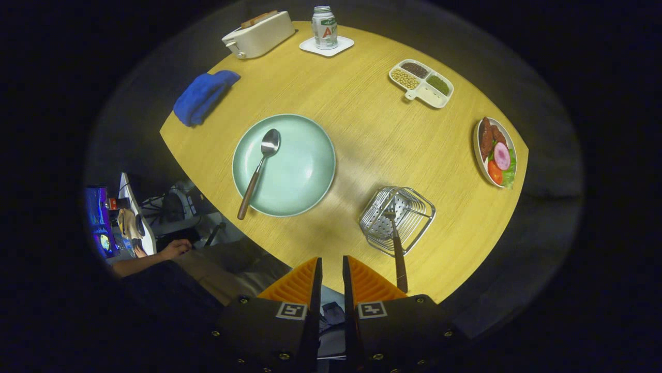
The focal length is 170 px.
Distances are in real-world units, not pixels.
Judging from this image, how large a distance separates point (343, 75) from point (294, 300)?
17.32 inches

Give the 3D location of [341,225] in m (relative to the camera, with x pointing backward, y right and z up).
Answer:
(-0.315, 0.012, -0.069)

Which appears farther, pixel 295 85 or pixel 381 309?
pixel 295 85

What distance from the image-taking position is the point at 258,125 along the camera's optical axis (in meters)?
0.282

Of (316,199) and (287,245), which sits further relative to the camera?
(287,245)

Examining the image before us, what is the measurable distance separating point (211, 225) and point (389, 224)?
54.84 inches

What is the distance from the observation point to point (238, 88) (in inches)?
12.06

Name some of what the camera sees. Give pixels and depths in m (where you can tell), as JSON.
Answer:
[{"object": "pale green plate", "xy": [305, 176], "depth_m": 0.306}, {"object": "blue cloth", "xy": [204, 96]}, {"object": "coaster", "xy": [342, 45]}, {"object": "spoon", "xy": [258, 171], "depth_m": 0.287}, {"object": "food plate", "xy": [495, 151]}, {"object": "wire cutlery holder", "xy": [414, 228]}]

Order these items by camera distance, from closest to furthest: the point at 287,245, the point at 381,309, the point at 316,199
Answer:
the point at 381,309
the point at 316,199
the point at 287,245

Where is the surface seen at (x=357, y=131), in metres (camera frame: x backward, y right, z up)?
(-0.305, 0.043, 0.137)

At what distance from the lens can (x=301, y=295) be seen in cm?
8.3

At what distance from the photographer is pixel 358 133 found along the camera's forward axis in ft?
1.000

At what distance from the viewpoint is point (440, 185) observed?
0.299m

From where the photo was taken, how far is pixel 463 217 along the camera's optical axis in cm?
29.6

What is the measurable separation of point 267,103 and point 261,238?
340mm

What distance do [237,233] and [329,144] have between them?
118.9cm

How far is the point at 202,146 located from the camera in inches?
12.57

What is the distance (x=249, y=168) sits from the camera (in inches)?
12.08
